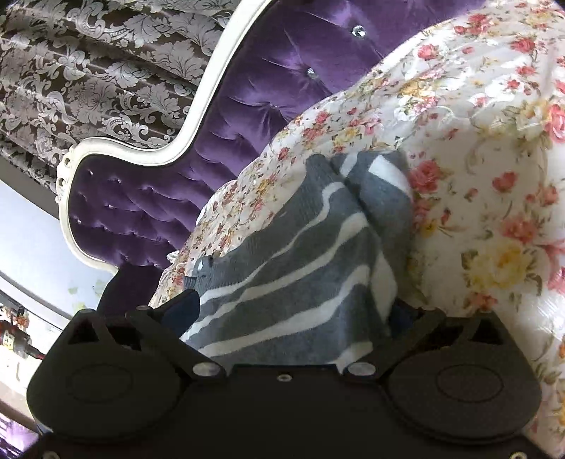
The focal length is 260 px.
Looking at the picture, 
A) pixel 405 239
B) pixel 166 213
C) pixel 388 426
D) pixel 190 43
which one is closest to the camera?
pixel 388 426

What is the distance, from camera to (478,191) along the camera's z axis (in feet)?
0.35

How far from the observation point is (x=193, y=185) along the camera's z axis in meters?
0.61

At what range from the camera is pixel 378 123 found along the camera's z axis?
211 mm

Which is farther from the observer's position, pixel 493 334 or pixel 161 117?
pixel 161 117

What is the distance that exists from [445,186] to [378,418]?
129 millimetres

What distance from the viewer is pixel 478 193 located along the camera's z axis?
0.11 meters

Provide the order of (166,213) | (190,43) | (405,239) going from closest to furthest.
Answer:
(405,239) < (190,43) < (166,213)

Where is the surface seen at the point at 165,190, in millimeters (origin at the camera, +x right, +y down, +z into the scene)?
(-317, -107, 639)

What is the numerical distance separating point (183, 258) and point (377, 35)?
55.3 centimetres

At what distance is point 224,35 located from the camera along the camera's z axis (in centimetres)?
31.7

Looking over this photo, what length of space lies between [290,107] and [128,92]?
455mm

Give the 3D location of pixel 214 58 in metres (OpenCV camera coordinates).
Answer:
(-0.119, -0.286, 0.358)

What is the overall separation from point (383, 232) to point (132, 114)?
638 mm

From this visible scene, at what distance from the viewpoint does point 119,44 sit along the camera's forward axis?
314mm

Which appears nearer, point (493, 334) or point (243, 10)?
point (493, 334)

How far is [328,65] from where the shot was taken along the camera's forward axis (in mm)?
295

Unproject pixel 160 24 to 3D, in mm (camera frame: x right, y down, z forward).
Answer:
(-217, -359, 311)

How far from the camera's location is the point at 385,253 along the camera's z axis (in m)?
0.13

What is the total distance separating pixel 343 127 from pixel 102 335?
271mm

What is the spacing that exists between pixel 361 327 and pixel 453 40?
267 mm

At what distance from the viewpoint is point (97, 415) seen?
33mm

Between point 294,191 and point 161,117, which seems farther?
point 161,117
